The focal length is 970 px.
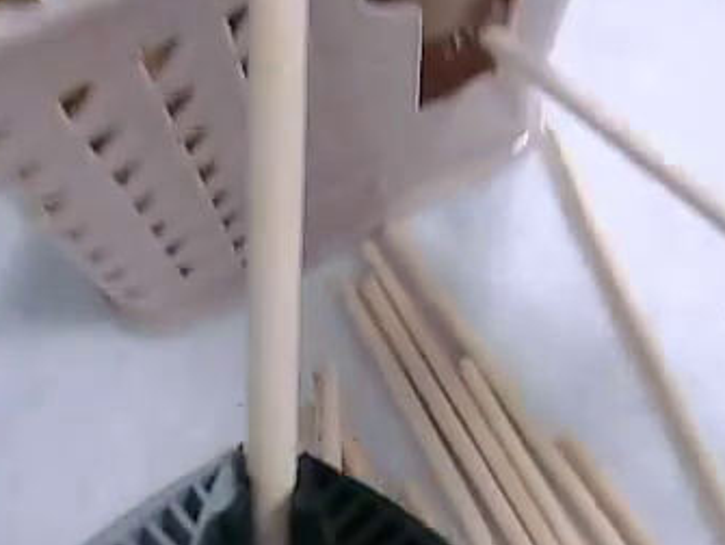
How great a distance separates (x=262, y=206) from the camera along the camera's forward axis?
0.125 metres

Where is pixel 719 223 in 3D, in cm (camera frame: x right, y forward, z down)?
(10.3, 29.0, -1.4)

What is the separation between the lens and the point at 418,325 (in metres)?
0.299

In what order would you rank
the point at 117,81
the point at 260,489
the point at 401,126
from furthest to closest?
the point at 401,126
the point at 117,81
the point at 260,489

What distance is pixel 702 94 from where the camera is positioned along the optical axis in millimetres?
320

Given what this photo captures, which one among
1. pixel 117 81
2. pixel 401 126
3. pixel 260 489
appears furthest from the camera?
pixel 401 126

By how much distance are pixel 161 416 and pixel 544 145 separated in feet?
0.487

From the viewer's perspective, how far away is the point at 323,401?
0.977 ft

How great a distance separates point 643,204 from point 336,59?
5.38 inches

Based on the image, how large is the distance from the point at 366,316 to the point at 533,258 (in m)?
0.054

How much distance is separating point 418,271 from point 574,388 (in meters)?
0.058

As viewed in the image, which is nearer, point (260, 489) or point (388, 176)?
point (260, 489)

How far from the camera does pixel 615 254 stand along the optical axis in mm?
301

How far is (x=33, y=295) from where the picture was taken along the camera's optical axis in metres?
0.317

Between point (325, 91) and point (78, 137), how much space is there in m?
0.057

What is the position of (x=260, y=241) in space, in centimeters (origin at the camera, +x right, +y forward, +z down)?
(-1.3, 12.6, -0.4)

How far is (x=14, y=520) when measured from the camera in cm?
29.6

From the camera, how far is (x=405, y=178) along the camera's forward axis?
0.285 m

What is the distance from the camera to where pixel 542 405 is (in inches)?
11.30

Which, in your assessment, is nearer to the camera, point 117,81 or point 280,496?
point 280,496

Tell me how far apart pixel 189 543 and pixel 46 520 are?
20.3 centimetres

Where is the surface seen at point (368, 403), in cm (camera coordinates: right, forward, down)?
(0.2, 29.5, 4.0)

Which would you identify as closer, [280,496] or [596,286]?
[280,496]
